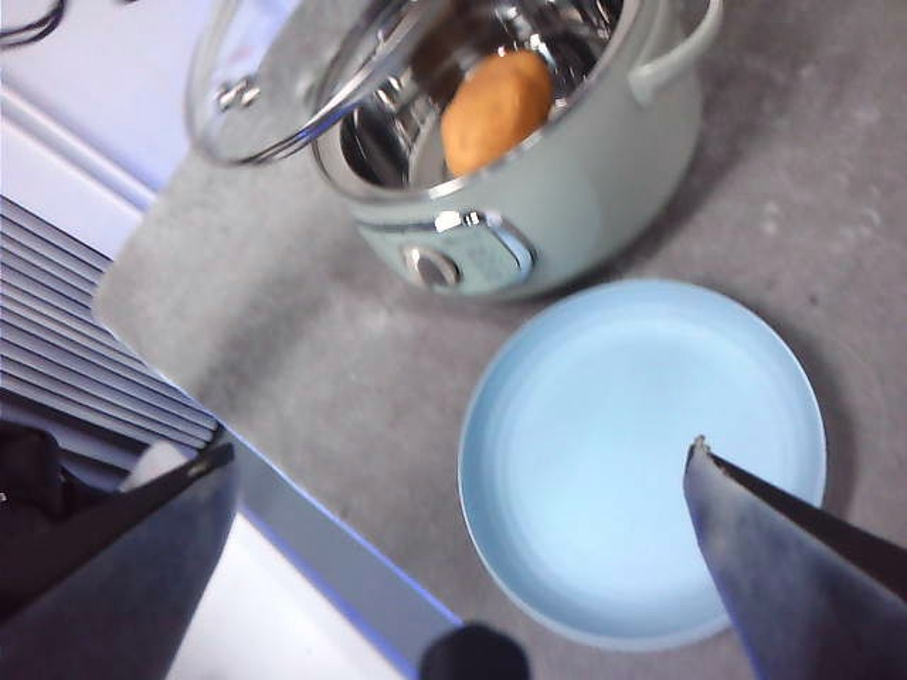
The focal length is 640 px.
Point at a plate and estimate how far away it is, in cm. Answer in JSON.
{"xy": [646, 454], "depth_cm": 36.0}
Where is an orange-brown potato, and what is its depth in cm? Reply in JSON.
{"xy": [496, 112], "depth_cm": 40.6}
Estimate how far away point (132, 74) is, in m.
1.338
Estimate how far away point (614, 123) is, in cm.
34.1
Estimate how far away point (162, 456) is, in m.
0.596
